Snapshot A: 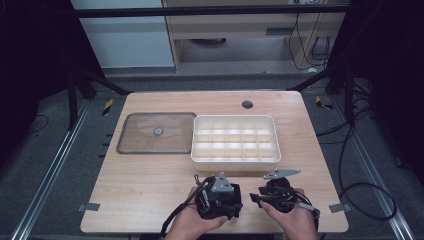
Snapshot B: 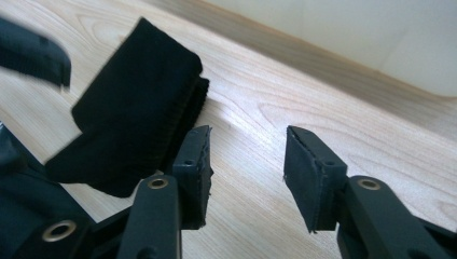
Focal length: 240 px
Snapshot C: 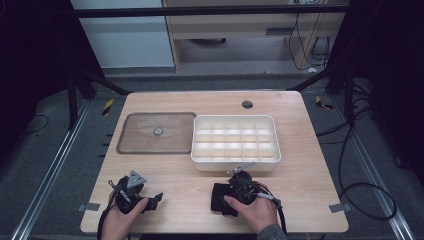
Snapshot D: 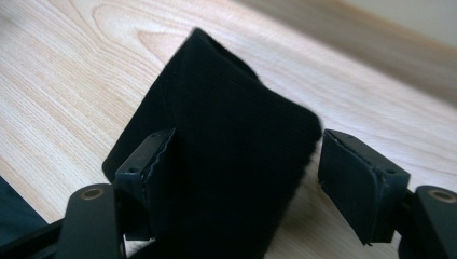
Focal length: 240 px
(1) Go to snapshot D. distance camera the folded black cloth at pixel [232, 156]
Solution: 3.6 in.
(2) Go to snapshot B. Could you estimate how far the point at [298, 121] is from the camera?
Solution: 6.3 in.
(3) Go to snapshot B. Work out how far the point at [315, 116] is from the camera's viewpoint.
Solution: 6.3 in.
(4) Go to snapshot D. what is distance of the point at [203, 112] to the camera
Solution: 3.8 in.
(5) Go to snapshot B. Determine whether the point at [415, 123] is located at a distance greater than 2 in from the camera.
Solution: Yes.
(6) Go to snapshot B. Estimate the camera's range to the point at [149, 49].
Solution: 5.9 in.
